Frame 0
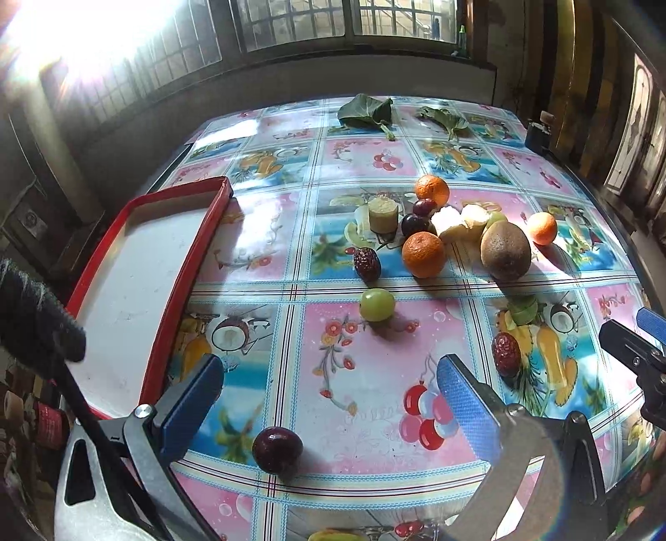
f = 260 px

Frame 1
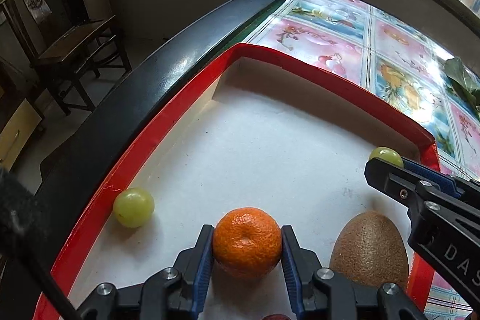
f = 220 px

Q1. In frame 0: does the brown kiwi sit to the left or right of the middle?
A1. right

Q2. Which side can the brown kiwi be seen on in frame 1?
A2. right

